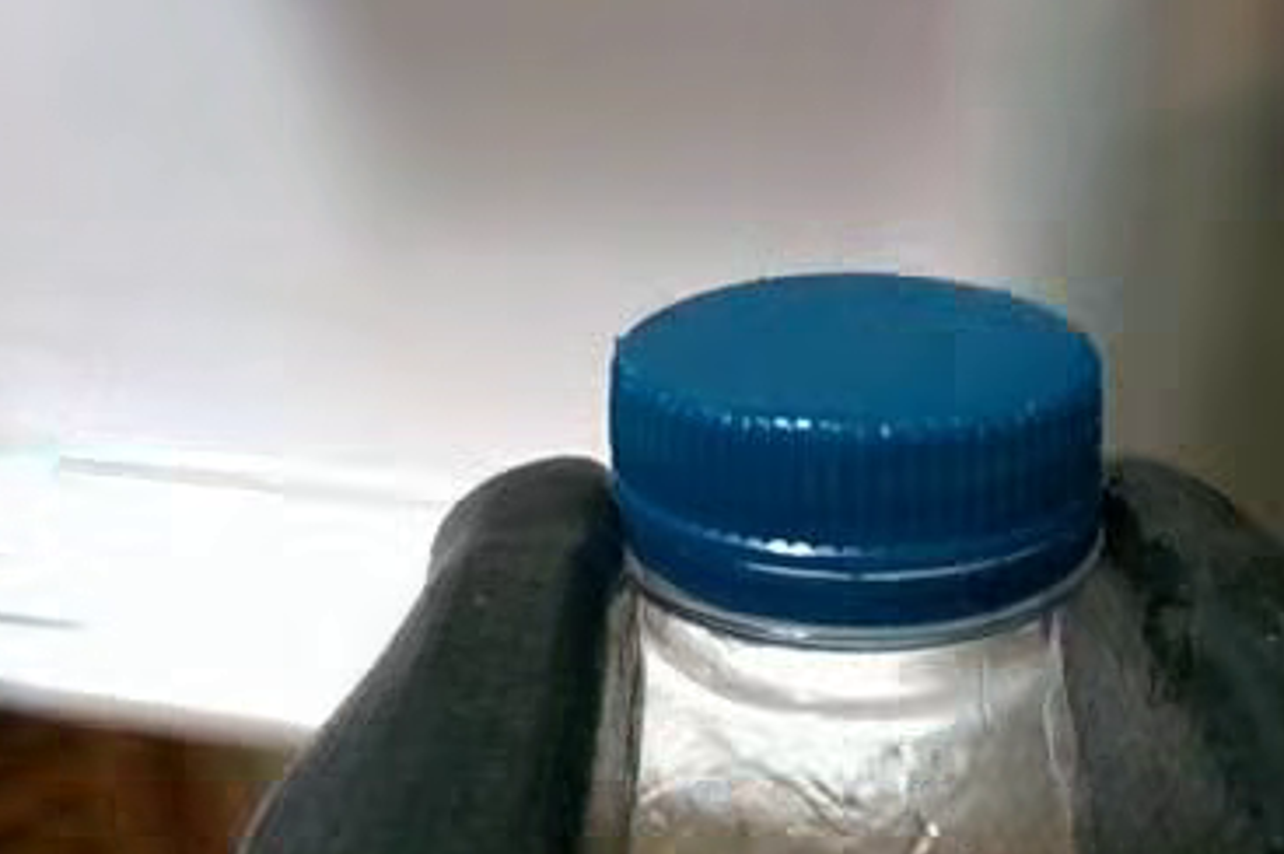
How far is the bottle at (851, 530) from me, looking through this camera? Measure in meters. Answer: about 0.074 meters
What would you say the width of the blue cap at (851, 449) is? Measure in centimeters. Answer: about 2.7 centimeters
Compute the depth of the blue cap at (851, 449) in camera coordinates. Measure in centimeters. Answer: about 7.3 centimeters
